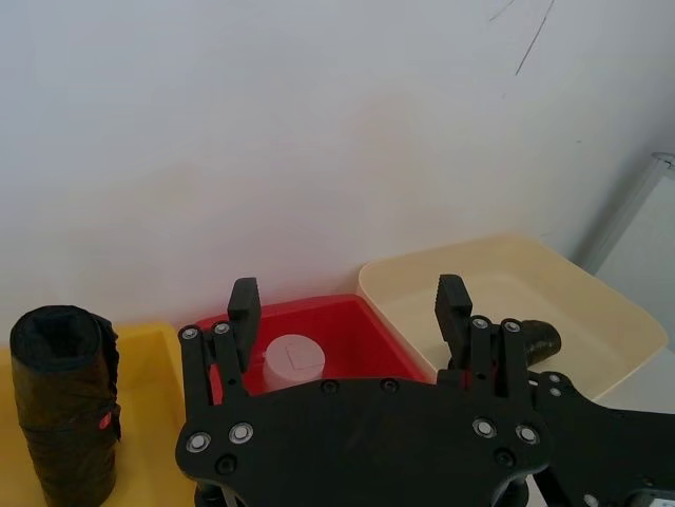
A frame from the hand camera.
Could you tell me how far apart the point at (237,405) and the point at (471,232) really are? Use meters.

~0.559 meters

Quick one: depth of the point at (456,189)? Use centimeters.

~53.0 centimeters

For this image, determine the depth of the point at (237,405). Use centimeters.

~11.2 centimeters

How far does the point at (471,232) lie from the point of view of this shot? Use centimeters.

~61.7 centimeters

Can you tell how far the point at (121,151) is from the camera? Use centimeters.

~26.9 centimeters

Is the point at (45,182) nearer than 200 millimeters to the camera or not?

nope

